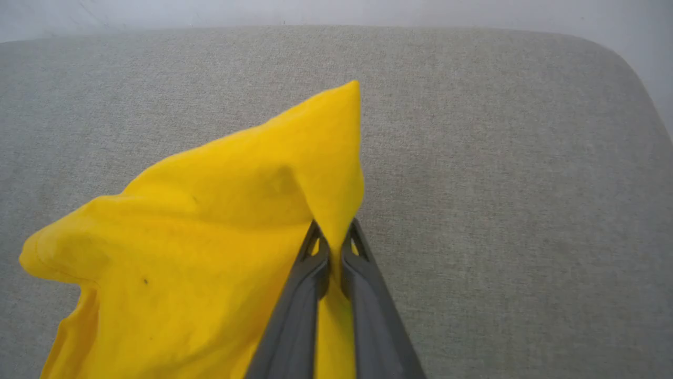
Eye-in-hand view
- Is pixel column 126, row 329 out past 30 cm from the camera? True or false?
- false
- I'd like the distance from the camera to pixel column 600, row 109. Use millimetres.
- Around 226 mm.
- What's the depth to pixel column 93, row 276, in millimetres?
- Close to 148 mm.
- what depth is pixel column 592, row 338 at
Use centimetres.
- Close to 15.1 cm.
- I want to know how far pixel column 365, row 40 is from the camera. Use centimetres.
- Somewhere near 28.2 cm.
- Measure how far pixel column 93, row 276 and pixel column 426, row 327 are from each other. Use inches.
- Roughly 7.9 in in a straight line.
